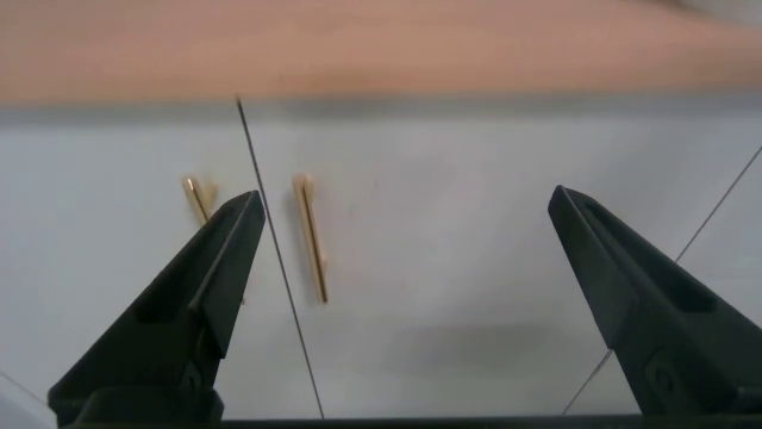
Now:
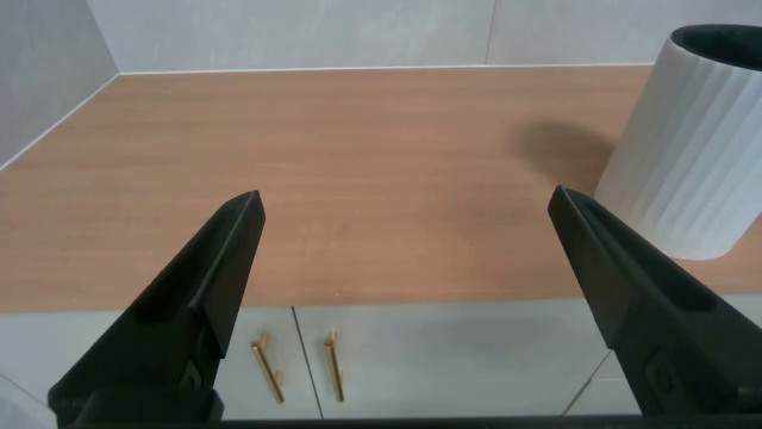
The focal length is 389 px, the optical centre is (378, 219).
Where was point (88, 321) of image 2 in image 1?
out of view
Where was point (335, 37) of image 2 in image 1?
out of view
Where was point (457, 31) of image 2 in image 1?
out of view
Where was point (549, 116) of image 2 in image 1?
out of view
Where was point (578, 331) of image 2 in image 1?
[674, 169]
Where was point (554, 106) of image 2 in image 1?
out of view
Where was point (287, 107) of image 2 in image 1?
out of view
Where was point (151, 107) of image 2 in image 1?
out of view
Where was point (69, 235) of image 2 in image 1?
out of view
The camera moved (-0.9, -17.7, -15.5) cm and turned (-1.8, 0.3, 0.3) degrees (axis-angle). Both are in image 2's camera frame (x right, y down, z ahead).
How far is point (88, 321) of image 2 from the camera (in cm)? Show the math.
Same point in image 1: out of view, so can't triangulate
Depth: about 37.1 cm
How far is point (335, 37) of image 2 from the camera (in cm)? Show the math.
Same point in image 1: out of view, so can't triangulate
Depth: about 75.7 cm
